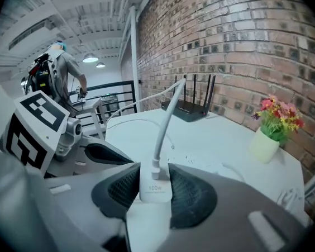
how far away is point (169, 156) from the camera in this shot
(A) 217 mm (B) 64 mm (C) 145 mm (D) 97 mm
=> (A)
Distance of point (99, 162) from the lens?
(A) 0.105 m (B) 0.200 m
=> (A)
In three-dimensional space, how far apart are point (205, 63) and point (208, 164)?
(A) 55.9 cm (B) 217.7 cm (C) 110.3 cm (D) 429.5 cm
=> (A)
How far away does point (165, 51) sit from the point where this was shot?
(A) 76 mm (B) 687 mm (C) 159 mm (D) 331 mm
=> (B)
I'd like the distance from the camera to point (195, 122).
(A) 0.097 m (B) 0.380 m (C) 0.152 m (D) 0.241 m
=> (B)
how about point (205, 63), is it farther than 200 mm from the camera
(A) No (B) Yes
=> (B)
